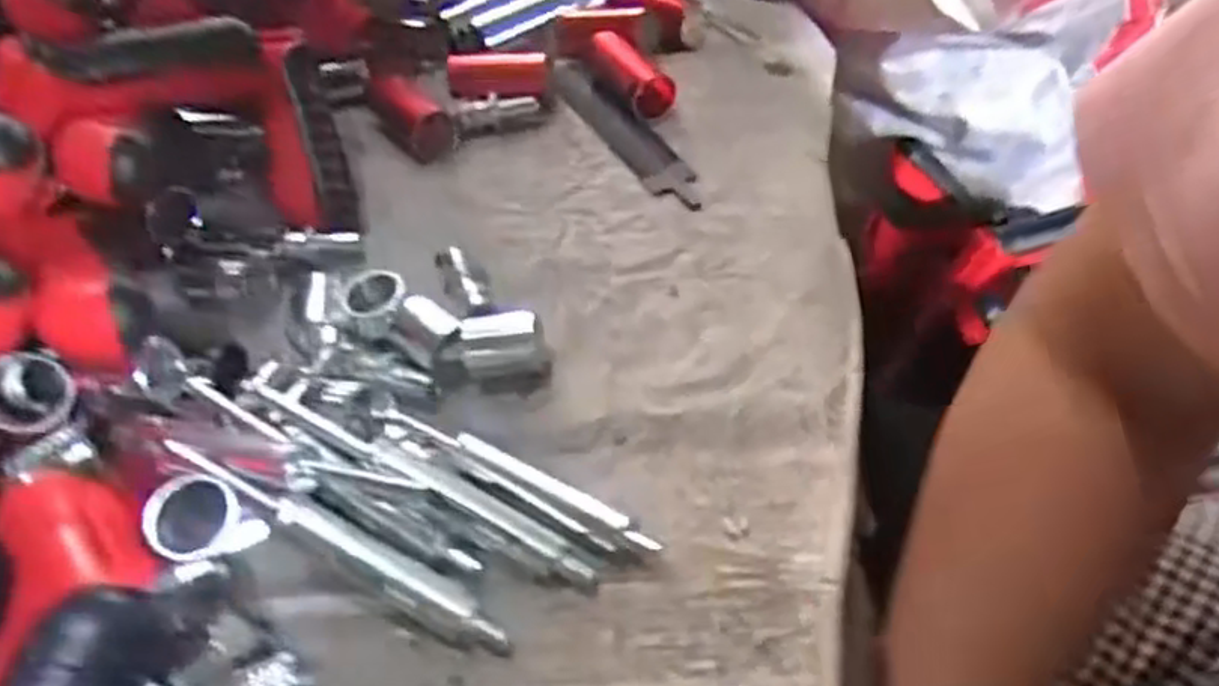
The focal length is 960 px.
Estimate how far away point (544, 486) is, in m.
0.386
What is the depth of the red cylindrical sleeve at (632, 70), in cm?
58.6
